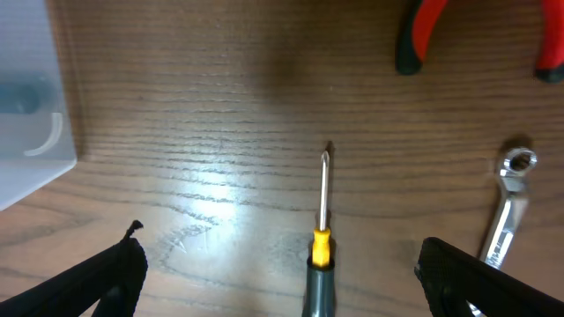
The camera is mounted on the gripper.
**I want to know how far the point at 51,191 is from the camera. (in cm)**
19.4 cm

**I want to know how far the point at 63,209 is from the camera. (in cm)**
19.8 cm

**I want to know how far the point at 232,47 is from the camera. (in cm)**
15.5 cm

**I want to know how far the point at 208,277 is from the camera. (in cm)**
20.7 cm

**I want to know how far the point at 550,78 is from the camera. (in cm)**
13.9 cm

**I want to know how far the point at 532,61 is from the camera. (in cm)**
14.6 cm

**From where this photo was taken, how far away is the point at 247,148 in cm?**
17.3 cm

